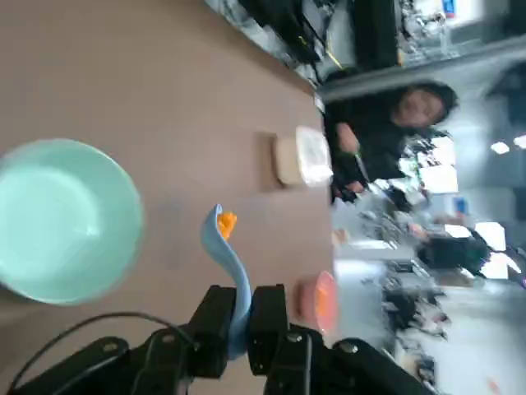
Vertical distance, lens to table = 0.286 metres.
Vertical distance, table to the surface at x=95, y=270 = 0.027 metres.
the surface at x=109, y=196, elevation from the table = 0.026 metres.
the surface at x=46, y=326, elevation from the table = 0.000 metres.
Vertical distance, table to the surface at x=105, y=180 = 0.031 metres.
